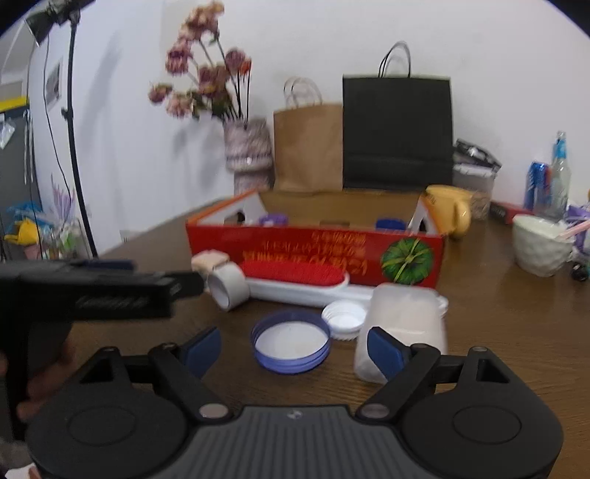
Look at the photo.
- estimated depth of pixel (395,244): 10.9 in
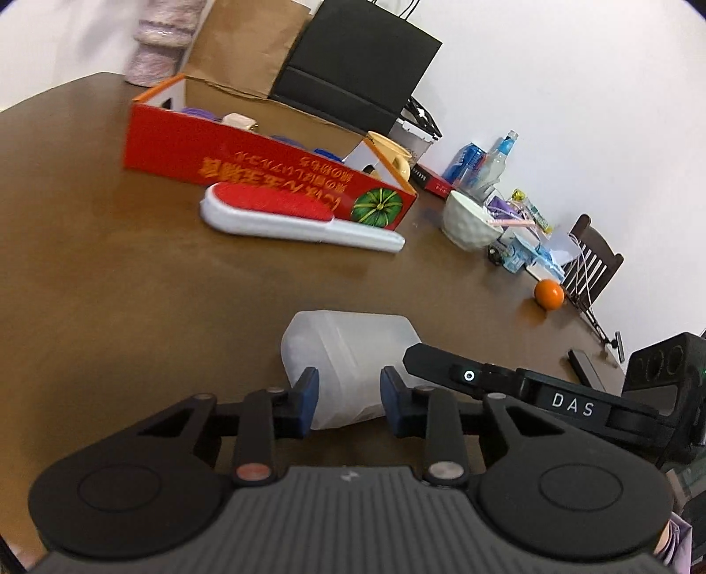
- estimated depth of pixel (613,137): 30.3 in
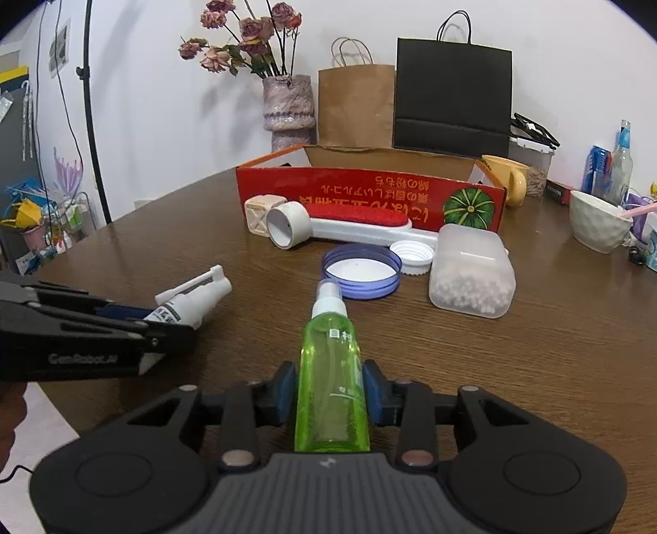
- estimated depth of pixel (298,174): 13.1 in
